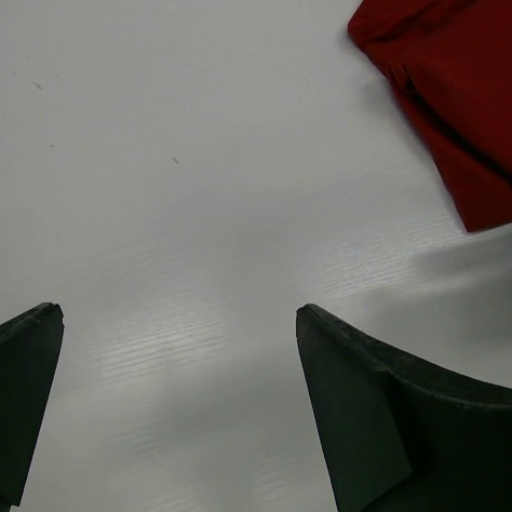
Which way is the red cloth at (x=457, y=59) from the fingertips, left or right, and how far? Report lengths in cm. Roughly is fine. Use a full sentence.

The lateral move that lines the hand up with the red cloth is 22 cm right.

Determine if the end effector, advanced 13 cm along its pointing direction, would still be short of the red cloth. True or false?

true

